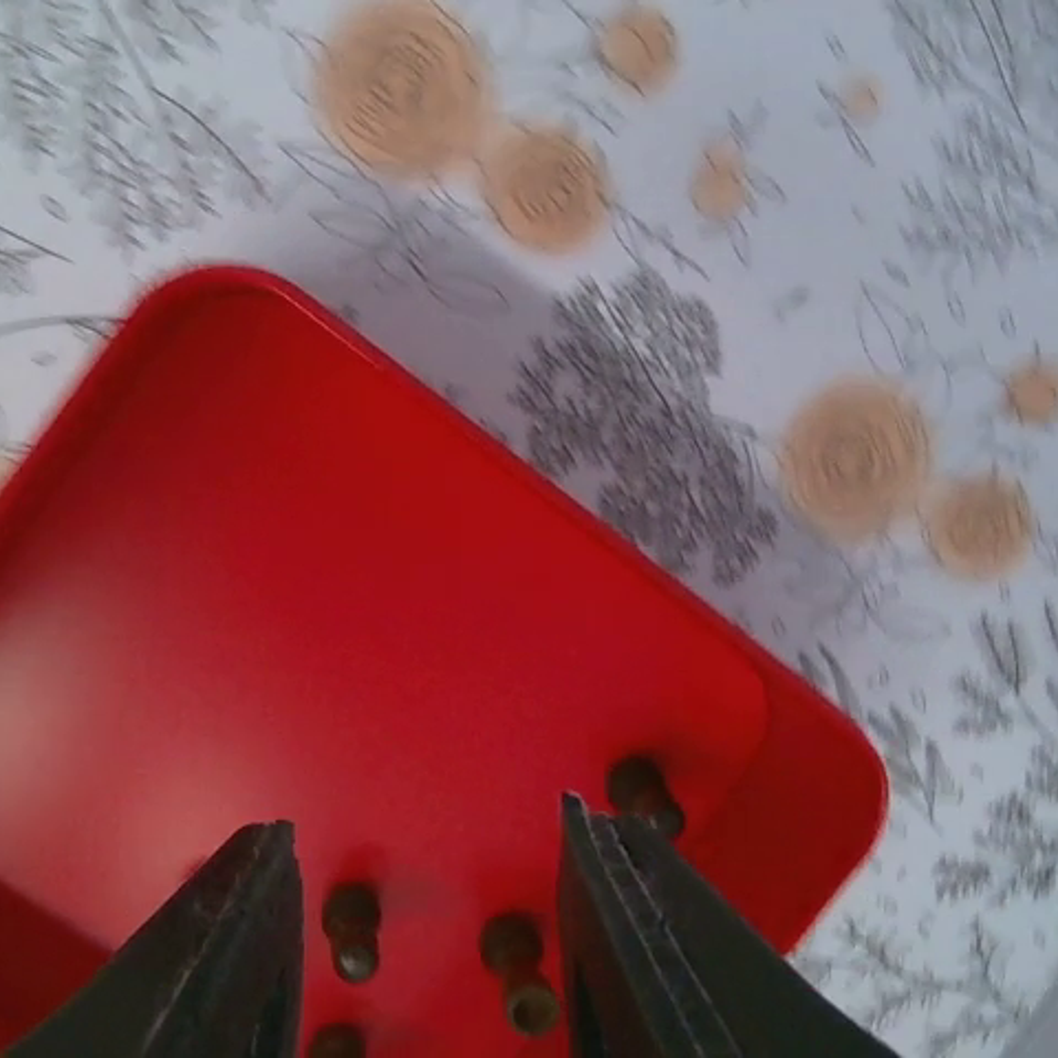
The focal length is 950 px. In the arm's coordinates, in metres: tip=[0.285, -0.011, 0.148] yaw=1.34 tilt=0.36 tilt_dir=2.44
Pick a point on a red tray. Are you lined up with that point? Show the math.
Red tray: pixel (274, 611)
Spot straight below the gripper: (362, 610)
Gap right in the image ≈ -0.022 m
Gap up in the image ≈ 0.001 m
Image right, in the arm's axes = (cos(yaw), sin(yaw)) = (cos(1.34), sin(1.34)) = (0.229, 0.973)
Image up, in the arm's axes = (-sin(yaw), cos(yaw)) = (-0.973, 0.229)
Move = gap right × image right + gap up × image up = -0.022 × (0.229, 0.973) + 0.001 × (-0.973, 0.229) = (-0.006, -0.021) m
Goal = tip + move = (0.285, -0.011) + (-0.006, -0.021) = (0.279, -0.032) m
Length of the move = √((-0.006)² + (-0.021)²) = 0.022 m
Lined up (within 0.02 m)? 0.022 ≥ 0.02, so no
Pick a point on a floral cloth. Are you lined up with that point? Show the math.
Floral cloth: pixel (878, 274)
Spot straight below the gripper: (362, 610)
Gap right in the image ≈ 0.132 m
Gap up in the image ≈ 0.080 m
Image right, in the arm's axes = (cos(yaw), sin(yaw)) = (cos(1.34), sin(1.34)) = (0.229, 0.973)
Image up, in the arm's axes = (-sin(yaw), cos(yaw)) = (-0.973, 0.229)
Move = gap right × image right + gap up × image up = 0.132 × (0.229, 0.973) + 0.080 × (-0.973, 0.229) = (-0.048, 0.147) m
Goal = tip + move = (0.285, -0.011) + (-0.048, 0.147) = (0.237, 0.136) m
Length of the move = √((-0.048)² + 0.147²) = 0.155 m
Lined up (within 0.02 m)? 0.155 ≥ 0.02, so no
